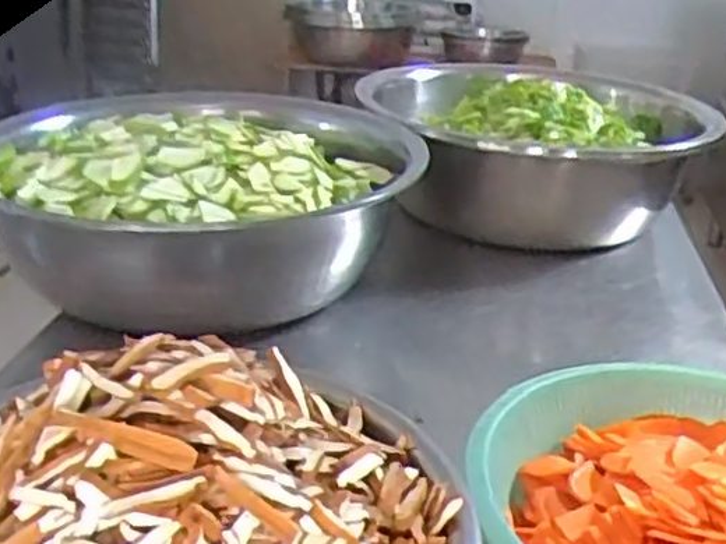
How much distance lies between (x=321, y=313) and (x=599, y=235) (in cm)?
50.5

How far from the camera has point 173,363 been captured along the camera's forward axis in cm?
50.2

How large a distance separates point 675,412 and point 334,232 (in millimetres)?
382

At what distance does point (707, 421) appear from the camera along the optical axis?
0.751 metres

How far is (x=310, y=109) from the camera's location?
135.3 centimetres

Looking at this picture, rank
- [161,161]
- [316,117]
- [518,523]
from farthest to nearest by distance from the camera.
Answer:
[316,117], [161,161], [518,523]

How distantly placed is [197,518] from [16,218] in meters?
0.569

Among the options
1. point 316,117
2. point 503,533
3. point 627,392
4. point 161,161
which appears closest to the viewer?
point 503,533

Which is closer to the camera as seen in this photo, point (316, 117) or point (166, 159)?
point (166, 159)

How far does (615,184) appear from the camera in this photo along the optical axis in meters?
1.276

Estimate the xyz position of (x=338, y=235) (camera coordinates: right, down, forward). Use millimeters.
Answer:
(-26, -39, 954)

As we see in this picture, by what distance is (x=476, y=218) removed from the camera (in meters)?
1.295

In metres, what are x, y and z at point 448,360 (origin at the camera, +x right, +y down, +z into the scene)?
(0.102, 0.105, 1.064)

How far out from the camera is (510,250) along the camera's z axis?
132.6cm

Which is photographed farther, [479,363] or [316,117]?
[316,117]

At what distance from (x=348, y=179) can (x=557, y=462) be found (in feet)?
1.779

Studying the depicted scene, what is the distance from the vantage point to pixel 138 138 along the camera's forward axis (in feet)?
3.495

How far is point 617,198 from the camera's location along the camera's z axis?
4.260ft

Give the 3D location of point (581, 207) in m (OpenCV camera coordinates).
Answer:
(0.312, -0.093, 1.277)

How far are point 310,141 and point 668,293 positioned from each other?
51.9 centimetres

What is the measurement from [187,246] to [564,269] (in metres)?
0.625

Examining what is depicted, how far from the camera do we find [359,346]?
1.028m

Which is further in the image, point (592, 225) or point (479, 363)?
point (592, 225)
